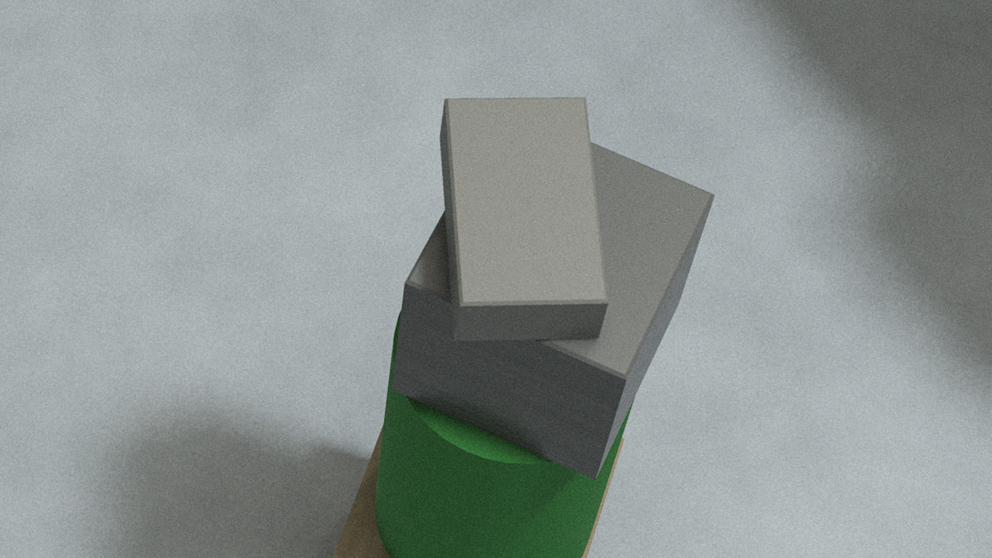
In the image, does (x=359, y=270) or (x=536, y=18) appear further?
(x=536, y=18)

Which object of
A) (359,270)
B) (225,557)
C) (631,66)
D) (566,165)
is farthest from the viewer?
(631,66)

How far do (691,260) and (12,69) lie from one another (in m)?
0.245

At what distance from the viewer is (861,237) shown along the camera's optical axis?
59.5 cm

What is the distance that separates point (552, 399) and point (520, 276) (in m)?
0.033

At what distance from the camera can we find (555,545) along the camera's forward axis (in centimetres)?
46.0

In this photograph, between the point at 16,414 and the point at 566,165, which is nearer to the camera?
the point at 566,165

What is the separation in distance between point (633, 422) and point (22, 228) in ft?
0.518

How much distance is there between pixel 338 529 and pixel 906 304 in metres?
0.156

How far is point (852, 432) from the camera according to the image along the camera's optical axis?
56.7cm

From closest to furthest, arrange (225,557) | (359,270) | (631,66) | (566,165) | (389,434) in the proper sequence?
(566,165) < (389,434) < (225,557) < (359,270) < (631,66)

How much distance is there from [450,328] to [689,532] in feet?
0.561

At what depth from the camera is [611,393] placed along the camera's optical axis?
0.390 metres

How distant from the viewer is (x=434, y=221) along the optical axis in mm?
586

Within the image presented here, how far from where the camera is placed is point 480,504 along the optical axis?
43.7 cm

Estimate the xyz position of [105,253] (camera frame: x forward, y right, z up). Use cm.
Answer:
(57.2, -9.6, 0.6)

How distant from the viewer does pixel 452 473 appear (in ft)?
1.411

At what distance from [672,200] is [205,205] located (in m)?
0.207

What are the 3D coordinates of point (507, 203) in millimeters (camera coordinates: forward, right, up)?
(383, 2, 12)

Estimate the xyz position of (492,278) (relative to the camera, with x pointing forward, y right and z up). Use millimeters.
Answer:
(376, -1, 0)

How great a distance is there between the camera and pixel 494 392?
16.06 inches

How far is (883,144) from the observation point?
61.0 centimetres
